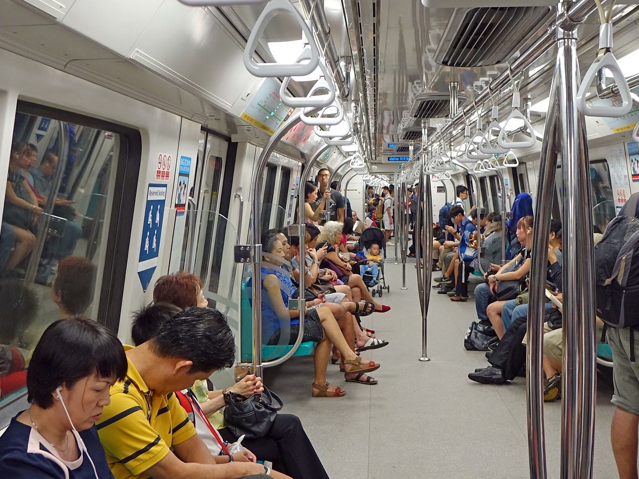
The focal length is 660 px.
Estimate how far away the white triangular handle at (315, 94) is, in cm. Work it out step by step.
Opposite edges: (279, 93), (335, 91)
Actual span ~ 19.7 cm
Span in the image = sqrt((335 - 279)**2 + (93 - 91)**2) = 56 px
Depth = focal length * actual span / span in the image = 660 * 19.7 / 56 = 232.2 cm
